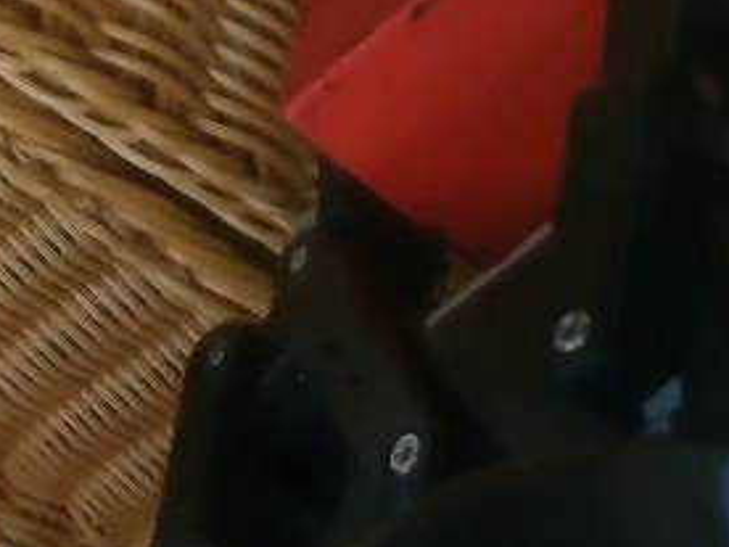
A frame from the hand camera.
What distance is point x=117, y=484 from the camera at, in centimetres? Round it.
46
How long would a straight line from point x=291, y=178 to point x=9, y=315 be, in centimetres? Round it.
14
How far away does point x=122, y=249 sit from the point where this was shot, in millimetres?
315
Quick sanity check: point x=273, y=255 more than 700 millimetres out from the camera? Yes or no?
No.
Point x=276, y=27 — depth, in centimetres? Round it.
31
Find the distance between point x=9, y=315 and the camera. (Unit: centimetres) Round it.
42
